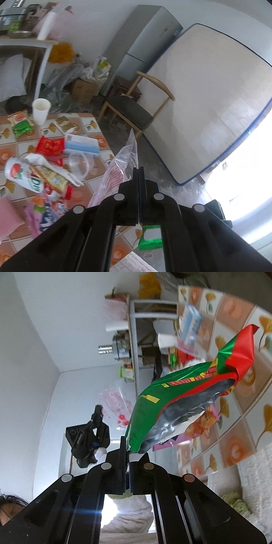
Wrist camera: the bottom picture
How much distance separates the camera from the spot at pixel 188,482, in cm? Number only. 6.2
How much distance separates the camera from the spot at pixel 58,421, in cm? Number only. 207.5
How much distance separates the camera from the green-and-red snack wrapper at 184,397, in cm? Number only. 9.9
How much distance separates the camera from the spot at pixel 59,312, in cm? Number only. 146.0
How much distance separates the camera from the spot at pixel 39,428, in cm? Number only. 188.4
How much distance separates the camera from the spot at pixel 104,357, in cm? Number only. 251.3
